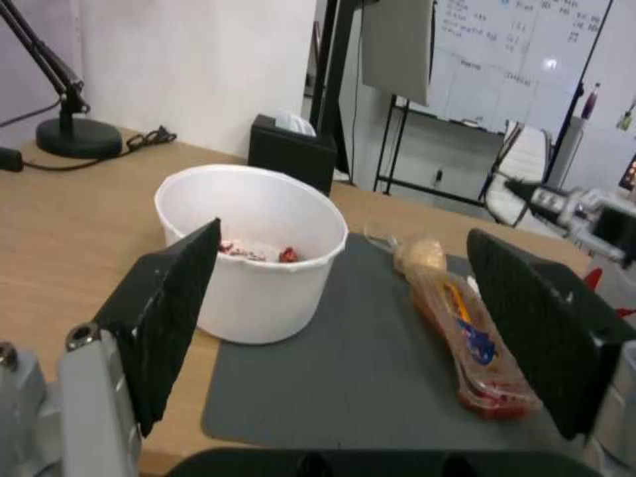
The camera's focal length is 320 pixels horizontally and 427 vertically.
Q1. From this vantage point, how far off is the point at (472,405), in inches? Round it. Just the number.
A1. 14

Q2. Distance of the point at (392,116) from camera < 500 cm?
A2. Yes

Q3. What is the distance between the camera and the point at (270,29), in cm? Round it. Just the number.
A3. 77

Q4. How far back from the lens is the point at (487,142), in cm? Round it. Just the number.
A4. 314

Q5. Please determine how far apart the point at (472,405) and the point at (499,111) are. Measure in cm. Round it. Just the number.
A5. 310

